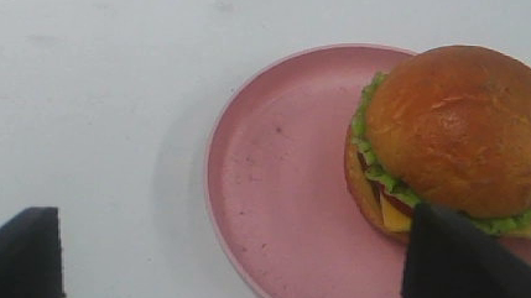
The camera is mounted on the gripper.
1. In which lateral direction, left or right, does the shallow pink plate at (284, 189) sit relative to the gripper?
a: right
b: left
a
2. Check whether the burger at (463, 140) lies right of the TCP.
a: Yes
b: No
a
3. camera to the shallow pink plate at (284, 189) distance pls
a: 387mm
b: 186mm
a
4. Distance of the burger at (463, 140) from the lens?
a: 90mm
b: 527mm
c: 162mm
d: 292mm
d
